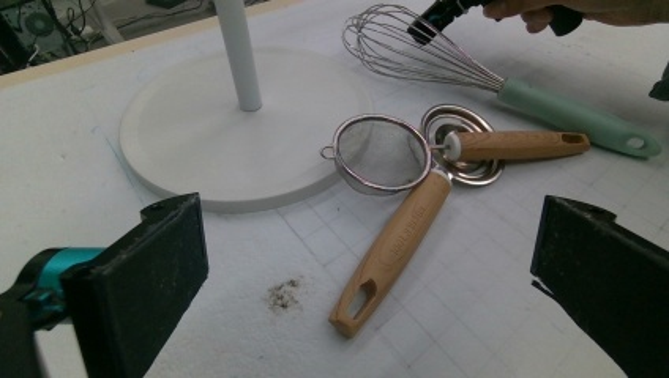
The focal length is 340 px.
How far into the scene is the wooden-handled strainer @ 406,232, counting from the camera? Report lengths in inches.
Looks like 7.9 inches.
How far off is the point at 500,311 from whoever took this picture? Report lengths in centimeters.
It's about 19.0 centimeters away.
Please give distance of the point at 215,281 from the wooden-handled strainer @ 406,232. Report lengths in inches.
4.5 inches or so.
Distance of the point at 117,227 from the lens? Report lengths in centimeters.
Approximately 22.3 centimeters.
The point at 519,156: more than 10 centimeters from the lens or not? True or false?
True.
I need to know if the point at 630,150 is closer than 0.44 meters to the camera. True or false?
True.
